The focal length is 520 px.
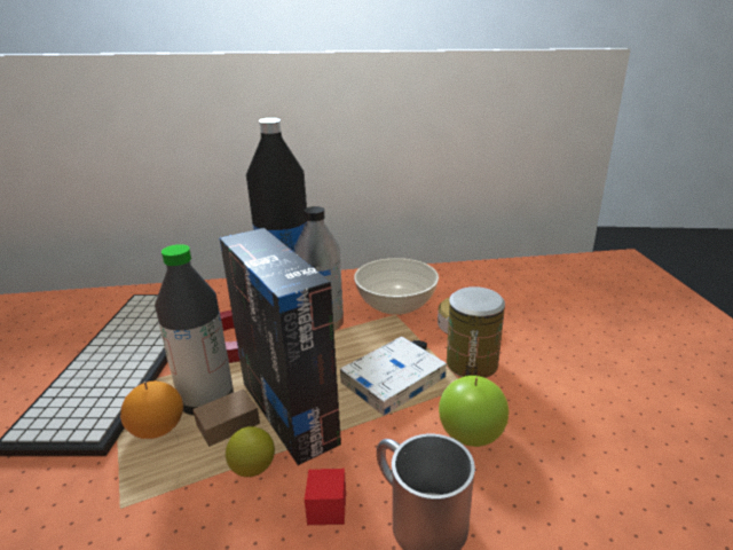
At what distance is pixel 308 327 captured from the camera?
515 millimetres

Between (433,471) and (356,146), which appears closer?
(433,471)

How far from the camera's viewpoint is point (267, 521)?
52.0 centimetres

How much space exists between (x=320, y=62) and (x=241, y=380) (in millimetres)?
634

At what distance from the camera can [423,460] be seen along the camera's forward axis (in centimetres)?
51.4

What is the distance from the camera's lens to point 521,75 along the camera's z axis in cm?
105.8

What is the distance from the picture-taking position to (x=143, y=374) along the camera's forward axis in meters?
0.714

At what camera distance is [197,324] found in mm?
606

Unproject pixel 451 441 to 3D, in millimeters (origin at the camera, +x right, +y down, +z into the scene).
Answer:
(83, 161, 494)

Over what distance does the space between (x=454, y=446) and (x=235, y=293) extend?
0.305 metres

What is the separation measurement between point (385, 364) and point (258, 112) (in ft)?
1.995

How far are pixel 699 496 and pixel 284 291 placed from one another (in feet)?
1.569

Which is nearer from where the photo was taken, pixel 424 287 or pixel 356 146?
pixel 424 287

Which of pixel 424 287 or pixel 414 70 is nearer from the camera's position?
pixel 424 287

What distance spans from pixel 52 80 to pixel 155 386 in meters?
0.686

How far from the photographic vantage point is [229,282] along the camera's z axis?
62.8cm

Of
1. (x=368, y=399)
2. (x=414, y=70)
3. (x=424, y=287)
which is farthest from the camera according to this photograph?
(x=414, y=70)

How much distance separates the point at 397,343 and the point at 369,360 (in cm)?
5.7

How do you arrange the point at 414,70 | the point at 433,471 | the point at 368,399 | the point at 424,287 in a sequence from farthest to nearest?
the point at 414,70, the point at 424,287, the point at 368,399, the point at 433,471

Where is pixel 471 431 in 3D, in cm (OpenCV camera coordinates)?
(11.5, 17.1, 55.9)

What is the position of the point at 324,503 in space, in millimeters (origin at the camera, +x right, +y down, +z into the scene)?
(-40, 220, 499)

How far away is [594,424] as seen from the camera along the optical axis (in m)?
0.619

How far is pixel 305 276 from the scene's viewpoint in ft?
1.703
